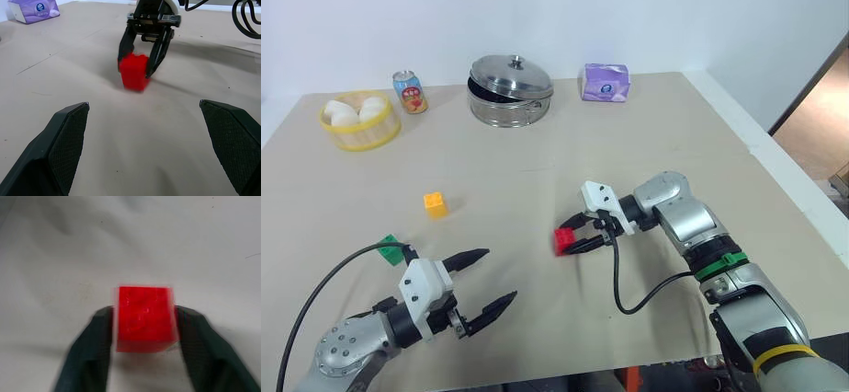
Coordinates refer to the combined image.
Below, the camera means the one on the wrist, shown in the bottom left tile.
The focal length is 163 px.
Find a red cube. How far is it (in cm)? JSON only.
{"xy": [143, 319], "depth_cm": 9.1}
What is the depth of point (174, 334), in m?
0.089
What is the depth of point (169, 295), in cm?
9.7
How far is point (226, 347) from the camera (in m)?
0.066
